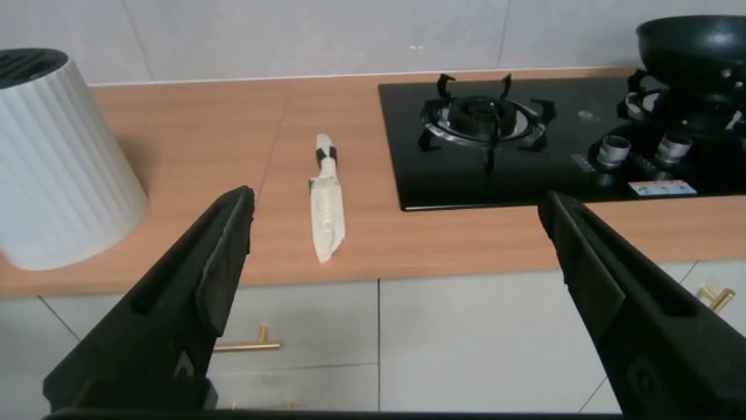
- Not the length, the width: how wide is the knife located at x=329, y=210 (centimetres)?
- I'd estimate 3.9 cm.
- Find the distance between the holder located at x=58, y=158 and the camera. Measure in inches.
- It's about 14.9 in away.
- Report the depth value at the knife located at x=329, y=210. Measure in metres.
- Looks like 0.459 m.
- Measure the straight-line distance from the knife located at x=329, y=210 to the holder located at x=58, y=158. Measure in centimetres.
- approx 28.2 cm
